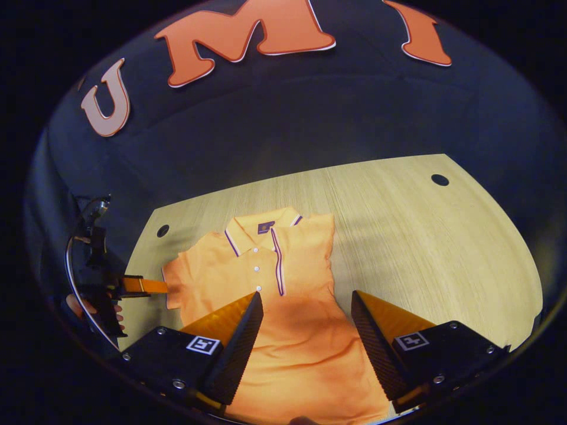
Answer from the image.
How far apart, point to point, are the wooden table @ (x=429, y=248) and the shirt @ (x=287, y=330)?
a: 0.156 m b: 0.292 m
b
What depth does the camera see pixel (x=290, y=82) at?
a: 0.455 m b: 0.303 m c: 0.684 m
b
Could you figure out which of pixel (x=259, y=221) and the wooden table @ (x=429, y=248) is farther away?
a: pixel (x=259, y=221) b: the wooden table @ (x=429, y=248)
a
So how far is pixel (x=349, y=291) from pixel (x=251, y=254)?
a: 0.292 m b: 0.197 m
b
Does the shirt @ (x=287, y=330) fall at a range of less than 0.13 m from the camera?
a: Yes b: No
b
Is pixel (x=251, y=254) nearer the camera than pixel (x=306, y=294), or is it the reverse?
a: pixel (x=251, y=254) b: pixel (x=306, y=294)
b
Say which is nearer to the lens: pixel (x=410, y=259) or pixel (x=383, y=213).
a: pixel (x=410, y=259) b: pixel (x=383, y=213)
a
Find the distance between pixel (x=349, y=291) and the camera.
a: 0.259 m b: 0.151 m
a
